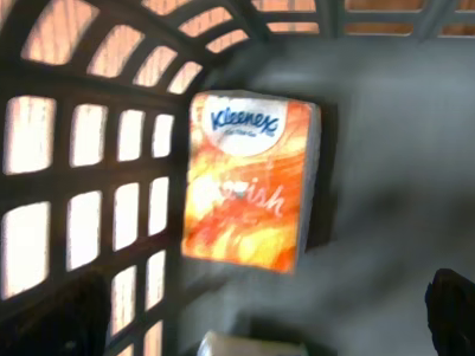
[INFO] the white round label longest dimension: 35 mm.
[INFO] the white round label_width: 24 mm.
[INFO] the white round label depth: 160 mm.
